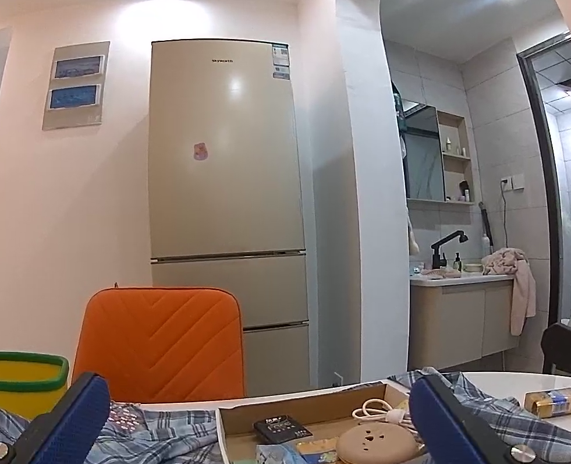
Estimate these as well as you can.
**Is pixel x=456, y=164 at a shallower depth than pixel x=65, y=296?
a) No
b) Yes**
a

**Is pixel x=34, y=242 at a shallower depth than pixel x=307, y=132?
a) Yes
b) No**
a

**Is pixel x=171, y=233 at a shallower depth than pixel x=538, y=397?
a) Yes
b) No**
b

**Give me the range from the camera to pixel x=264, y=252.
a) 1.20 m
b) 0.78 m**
a

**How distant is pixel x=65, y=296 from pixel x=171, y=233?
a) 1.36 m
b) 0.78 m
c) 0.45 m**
b

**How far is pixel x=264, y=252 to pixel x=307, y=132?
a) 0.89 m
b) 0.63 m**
a

